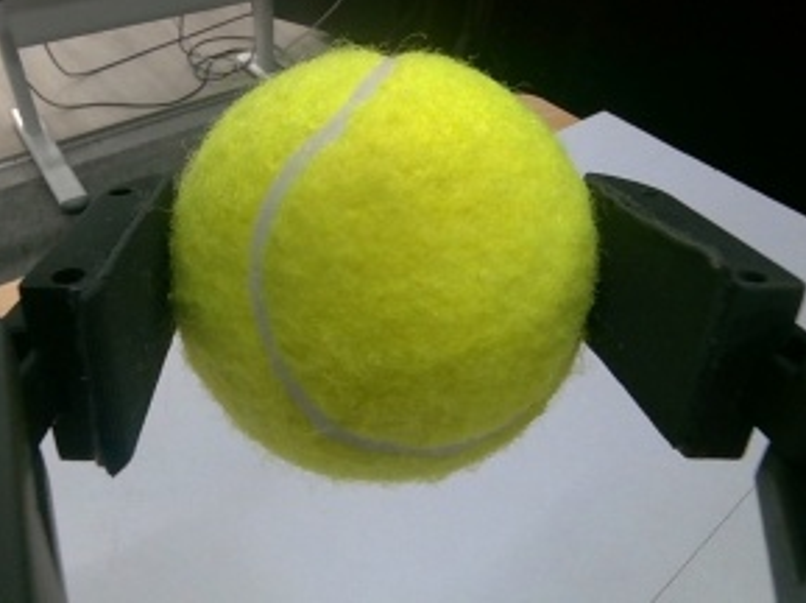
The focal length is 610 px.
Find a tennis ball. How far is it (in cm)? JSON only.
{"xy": [383, 241], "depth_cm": 8.4}
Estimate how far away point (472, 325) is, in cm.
8.6
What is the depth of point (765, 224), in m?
0.512
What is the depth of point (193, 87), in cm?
205.8
